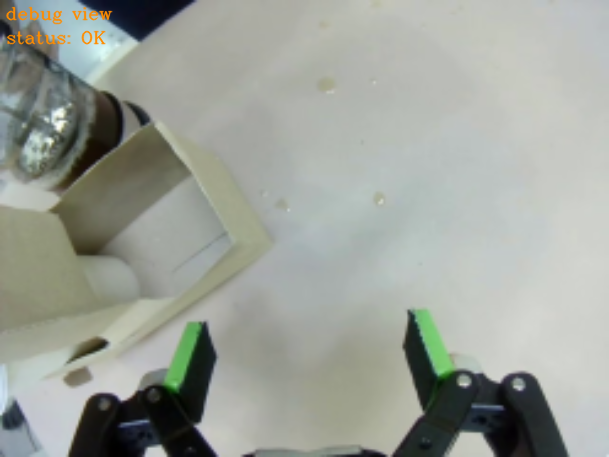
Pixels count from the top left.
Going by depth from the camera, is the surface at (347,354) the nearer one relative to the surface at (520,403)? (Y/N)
N

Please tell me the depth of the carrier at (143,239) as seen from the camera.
26.1 centimeters

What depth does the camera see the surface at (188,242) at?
25.5 centimeters

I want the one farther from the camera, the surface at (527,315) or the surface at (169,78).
the surface at (169,78)

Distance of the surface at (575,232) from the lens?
21.2 centimeters

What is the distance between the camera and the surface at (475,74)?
23.1 centimeters

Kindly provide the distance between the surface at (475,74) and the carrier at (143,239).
30.0 centimeters

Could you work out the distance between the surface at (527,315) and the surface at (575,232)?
7.7 centimeters

